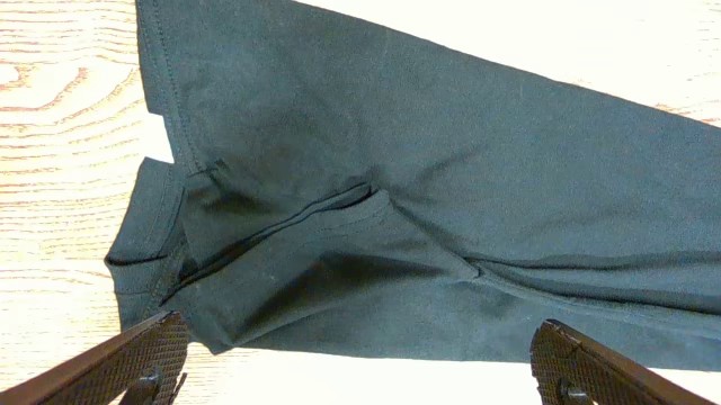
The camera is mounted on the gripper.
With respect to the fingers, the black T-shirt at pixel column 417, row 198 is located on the right.
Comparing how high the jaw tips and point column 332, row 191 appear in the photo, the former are lower.
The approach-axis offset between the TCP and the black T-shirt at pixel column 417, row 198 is 15.1 cm.
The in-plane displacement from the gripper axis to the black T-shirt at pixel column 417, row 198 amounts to 3.7 cm right and 3.3 cm down.
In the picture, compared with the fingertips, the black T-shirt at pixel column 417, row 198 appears higher.
